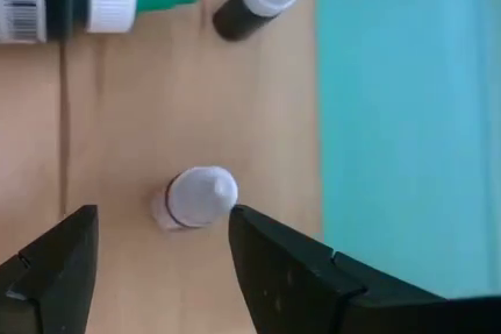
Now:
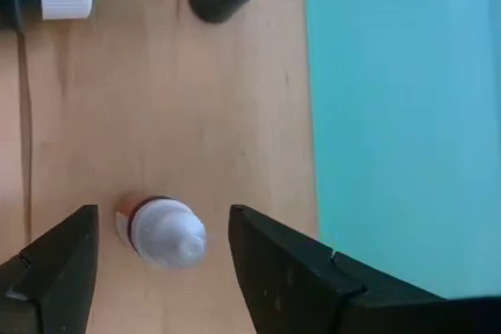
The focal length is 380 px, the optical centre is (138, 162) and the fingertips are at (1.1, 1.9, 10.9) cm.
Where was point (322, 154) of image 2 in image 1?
[327, 160]
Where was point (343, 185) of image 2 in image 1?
[345, 190]
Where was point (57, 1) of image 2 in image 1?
[104, 17]
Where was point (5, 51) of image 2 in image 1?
[48, 59]
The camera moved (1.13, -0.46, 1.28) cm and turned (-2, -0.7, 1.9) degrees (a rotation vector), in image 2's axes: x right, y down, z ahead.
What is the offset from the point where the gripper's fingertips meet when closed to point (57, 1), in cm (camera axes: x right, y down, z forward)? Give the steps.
In image 1: (104, 17)
Lens distortion: small
With the camera's turn undone = (104, 17) rotated by (2, 0.7, -1.9) degrees = (103, 3)
Parallax in x = 103 - 57 = 46 px
Pixels from centre = 103 - 138 = -35 px
Depth = (focal length · move right - pixels from centre · move ahead) / parallax = (380 · 1.13 - (-35) · 1.28) / 46 = (429.4 - (-44.8)) / 46 = 474.2 / 46 = 10.3 cm
Right of the camera = (x - centre x) · depth / focal length = (57 - 138) · 10.3 / 380 = -2.2 cm
Down from the camera = (y - centre y) · depth / focal length = (1 - 162) · 10.3 / 380 = -4.4 cm
From the fingertips = (right, down, depth) - fingertips = (-2.2, -4.4, 10.3) - (1.1, 1.9, 10.9) = (-3.3, -6.3, -0.6) cm
Between the fingers? no
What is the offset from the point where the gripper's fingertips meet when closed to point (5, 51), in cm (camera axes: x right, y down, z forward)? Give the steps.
In image 1: (48, 59)
Lens distortion: small
With the camera's turn undone = (48, 59) rotated by (2, 0.7, -1.9) degrees = (48, 48)
Parallax in x = 48 - 5 = 43 px
Pixels from centre = 48 - 138 = -90 px
Depth = (focal length · move right - pixels from centre · move ahead) / parallax = (380 · 1.13 - (-90) · 1.28) / 43 = (429.4 - (-115.2)) / 43 = 544.6 / 43 = 12.7 cm
Right of the camera = (x - centre x) · depth / focal length = (5 - 138) · 12.7 / 380 = -4.4 cm
Down from the camera = (y - centre y) · depth / focal length = (51 - 162) · 12.7 / 380 = -3.7 cm
From the fingertips = (right, down, depth) - fingertips = (-4.4, -3.7, 12.7) - (1.1, 1.9, 10.9) = (-5.5, -5.6, 1.8) cm
Between the fingers? no
